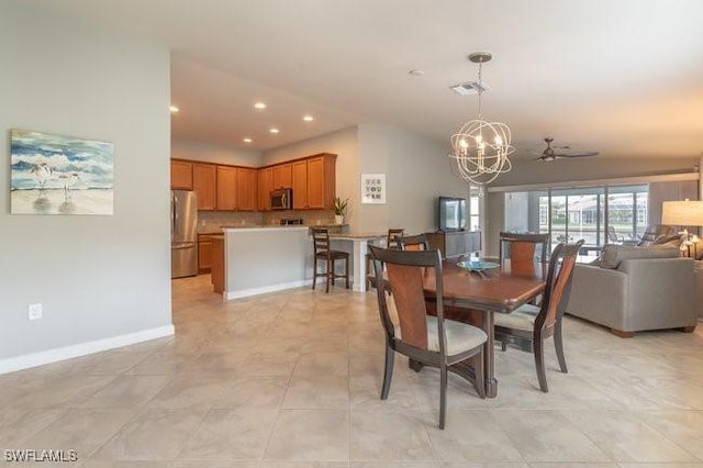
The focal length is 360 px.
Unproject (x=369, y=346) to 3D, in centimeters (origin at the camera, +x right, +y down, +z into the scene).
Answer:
(16, 100, 325)

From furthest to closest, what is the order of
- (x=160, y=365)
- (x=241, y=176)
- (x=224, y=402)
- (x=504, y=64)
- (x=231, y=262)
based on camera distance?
(x=241, y=176) → (x=231, y=262) → (x=504, y=64) → (x=160, y=365) → (x=224, y=402)

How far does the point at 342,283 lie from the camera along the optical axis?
20.7 ft

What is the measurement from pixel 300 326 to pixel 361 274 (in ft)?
6.66

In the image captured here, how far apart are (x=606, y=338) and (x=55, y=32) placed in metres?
5.47

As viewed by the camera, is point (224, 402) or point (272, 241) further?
point (272, 241)

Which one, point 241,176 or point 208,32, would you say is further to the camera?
point 241,176

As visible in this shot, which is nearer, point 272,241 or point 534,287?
point 534,287

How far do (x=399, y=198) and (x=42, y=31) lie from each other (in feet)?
16.5

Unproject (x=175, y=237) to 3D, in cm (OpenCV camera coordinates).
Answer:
(-326, 7, 674)

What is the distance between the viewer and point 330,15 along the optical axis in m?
2.83

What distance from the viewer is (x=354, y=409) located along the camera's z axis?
7.18ft

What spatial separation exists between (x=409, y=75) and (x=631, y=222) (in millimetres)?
7673

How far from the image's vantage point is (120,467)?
1.67m

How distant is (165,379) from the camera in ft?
8.52

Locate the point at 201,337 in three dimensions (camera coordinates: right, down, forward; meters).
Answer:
(-1.45, 1.00, 3.53)

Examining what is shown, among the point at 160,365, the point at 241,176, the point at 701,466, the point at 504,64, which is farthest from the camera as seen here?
the point at 241,176

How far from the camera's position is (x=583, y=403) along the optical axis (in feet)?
7.41

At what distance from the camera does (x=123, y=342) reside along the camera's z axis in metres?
3.27

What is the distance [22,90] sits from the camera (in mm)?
2734

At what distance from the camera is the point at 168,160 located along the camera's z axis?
3.56m

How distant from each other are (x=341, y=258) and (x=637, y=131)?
5.31m

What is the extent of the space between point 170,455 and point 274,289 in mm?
4020
